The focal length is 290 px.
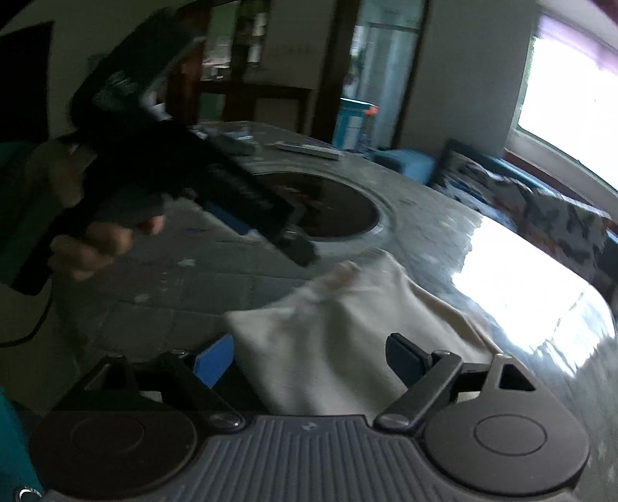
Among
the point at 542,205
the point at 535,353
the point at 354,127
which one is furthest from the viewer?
the point at 354,127

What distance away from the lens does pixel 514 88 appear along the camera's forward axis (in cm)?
124.3

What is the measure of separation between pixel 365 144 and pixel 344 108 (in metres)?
1.032

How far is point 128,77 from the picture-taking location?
0.308 ft

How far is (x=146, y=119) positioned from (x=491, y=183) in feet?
6.066

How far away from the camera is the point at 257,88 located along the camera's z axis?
226.9 centimetres

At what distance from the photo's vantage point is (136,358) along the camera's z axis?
0.163 m

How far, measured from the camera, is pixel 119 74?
0.299 feet

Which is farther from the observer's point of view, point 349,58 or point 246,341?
point 349,58

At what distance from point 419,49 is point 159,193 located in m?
2.269

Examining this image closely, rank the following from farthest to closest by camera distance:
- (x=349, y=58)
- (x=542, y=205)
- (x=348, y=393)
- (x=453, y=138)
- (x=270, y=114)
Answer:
1. (x=270, y=114)
2. (x=349, y=58)
3. (x=453, y=138)
4. (x=542, y=205)
5. (x=348, y=393)

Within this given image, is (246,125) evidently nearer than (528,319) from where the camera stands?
No

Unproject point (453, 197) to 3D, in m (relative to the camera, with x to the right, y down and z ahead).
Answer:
(0.805, -0.399, 1.437)

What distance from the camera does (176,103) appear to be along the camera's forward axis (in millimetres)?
3613

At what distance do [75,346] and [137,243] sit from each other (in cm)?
13.7

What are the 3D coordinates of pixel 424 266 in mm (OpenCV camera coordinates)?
(134, -2, 318)

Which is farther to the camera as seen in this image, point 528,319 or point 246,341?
point 528,319

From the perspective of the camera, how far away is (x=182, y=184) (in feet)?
0.417

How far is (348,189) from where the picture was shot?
1.604 feet

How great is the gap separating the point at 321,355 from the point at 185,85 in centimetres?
472.9

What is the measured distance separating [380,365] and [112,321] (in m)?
0.200

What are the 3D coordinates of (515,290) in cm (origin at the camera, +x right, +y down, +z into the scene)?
(27.9, 3.0, 31.7)

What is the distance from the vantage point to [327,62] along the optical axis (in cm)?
202.2
